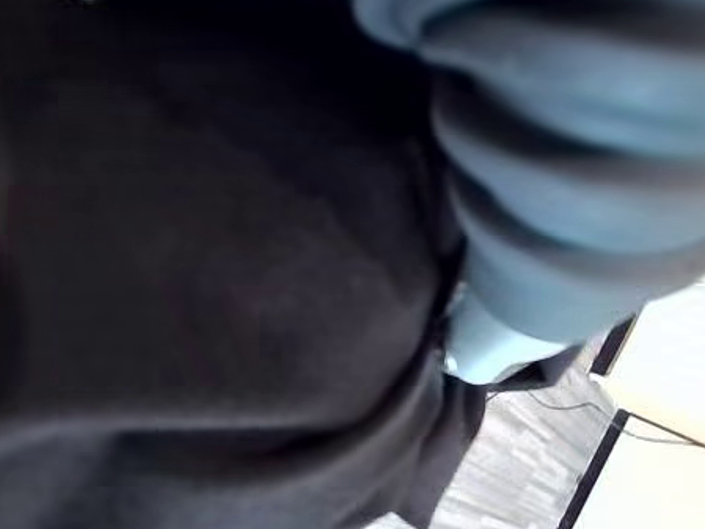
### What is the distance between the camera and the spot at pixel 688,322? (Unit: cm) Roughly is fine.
130 cm

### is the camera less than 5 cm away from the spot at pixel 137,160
nope

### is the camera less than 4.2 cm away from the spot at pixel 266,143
nope

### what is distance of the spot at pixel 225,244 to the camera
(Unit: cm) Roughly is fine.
7 cm

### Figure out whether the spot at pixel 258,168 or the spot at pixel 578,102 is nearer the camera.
the spot at pixel 578,102

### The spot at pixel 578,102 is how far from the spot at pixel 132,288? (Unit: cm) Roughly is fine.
6 cm

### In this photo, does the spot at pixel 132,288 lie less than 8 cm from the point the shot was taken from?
yep

